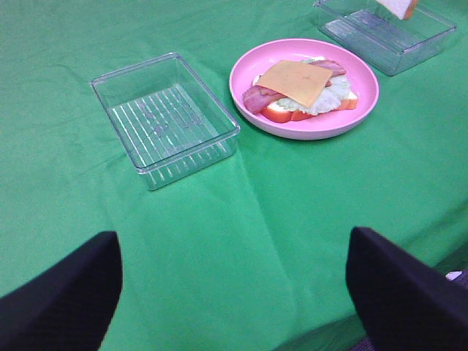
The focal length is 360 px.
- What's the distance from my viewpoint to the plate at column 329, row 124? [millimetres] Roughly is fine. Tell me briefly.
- I'd estimate 498 mm.
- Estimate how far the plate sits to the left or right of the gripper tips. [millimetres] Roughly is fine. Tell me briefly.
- Best guess: 139 mm to the right.
